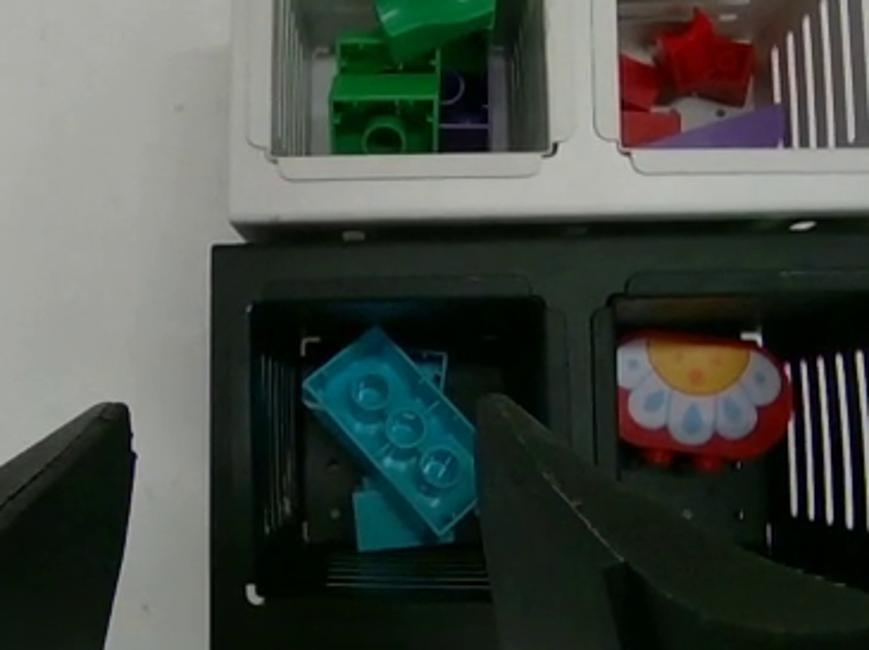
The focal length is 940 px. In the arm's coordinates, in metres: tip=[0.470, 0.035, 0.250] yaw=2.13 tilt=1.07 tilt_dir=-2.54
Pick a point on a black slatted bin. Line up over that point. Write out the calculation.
Black slatted bin: at (863, 503)
Going straight down, the gripper lands at: (357, 448)
Error right in the image ≈ 0.141 m
Error up in the image ≈ -0.018 m
Image right, in the arm's axes = (cos(yaw), sin(yaw)) = (cos(2.13), sin(2.13)) = (-0.531, 0.848)
Image up, in the arm's axes = (-sin(yaw), cos(yaw)) = (-0.848, -0.531)
Move = error right × image right + error up × image up = 0.141 × (-0.531, 0.848) + (-0.018) × (-0.848, -0.531) = (-0.060, 0.129) m
Goal = tip + move = (0.470, 0.035) + (-0.060, 0.129) = (0.410, 0.164) m
Distance to move = √((-0.060)² + 0.129²) = 0.142 m
Lined up before moving (within 0.02 m)? 0.142 ≥ 0.02, so no
